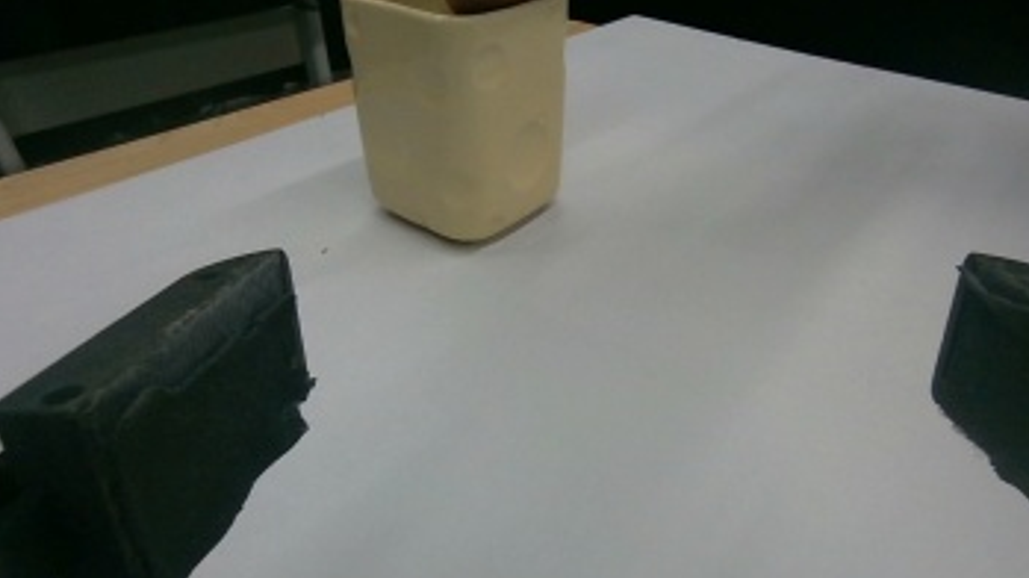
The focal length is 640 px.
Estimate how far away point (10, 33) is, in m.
1.28
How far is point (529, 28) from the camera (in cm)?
27.4
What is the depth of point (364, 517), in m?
0.20
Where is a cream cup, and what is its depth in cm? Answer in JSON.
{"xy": [458, 104], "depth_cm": 26.9}
